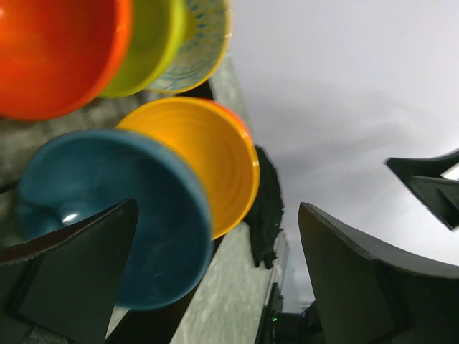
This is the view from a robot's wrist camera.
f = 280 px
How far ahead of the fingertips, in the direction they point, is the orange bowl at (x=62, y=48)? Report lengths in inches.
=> approx. 2.2 inches
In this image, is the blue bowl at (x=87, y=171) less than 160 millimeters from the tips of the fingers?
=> yes
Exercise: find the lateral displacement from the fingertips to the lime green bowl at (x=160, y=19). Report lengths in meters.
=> 0.038 meters left
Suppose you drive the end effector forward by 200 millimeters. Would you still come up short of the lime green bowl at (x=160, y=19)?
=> no
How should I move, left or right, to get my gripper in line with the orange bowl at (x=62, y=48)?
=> left
